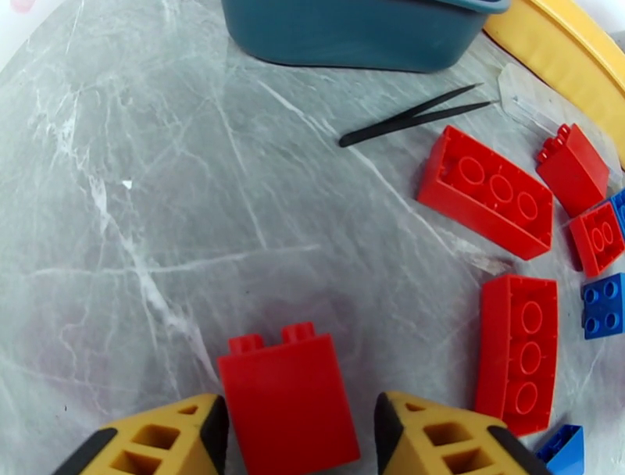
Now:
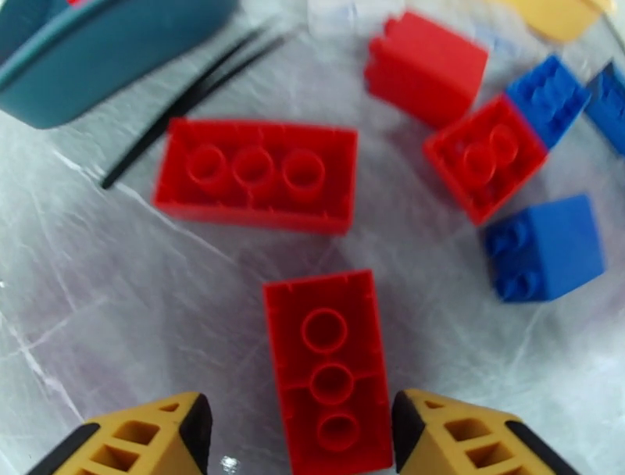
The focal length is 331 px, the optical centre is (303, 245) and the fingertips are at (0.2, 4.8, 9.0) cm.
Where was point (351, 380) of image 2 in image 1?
[539, 358]
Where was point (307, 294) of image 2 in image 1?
[526, 288]
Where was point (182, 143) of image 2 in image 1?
[452, 146]
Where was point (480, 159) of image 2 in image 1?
[598, 237]
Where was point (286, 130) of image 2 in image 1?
[519, 172]
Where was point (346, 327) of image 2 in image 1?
[541, 318]
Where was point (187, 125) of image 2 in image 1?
[459, 135]
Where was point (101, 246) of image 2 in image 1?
[323, 195]
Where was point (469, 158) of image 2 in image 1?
[593, 235]
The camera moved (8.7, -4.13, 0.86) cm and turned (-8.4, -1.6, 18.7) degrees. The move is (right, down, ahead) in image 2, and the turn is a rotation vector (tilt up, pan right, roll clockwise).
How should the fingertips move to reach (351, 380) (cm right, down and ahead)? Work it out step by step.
In image 1: (539, 358)
Lens distortion: too large to triangulate
Estimated depth ~ 8.7 cm
Right of the camera ~ 1.4 cm
Down from the camera ~ 3.8 cm
From the fingertips = (right, down, depth) - fingertips = (1.4, 3.8, 8.7) - (0.2, 4.8, 9.0) = (1.2, -1.0, -0.3) cm
Between the fingers? maybe
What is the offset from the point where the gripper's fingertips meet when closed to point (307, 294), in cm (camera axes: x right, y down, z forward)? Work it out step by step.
In image 1: (526, 288)
Lens distortion: too large to triangulate
Estimated depth ~ 9.4 cm
Right of the camera = (x - centre x) * depth / focal length = (307 - 303) * 9.4 / 331 = 0.1 cm
Down from the camera = (y - centre y) * depth / focal length = (294 - 245) * 9.4 / 331 = 1.4 cm
From the fingertips = (right, down, depth) - fingertips = (0.1, 1.4, 9.4) - (0.2, 4.8, 9.0) = (-0.1, -3.4, 0.4) cm
Between the fingers? no
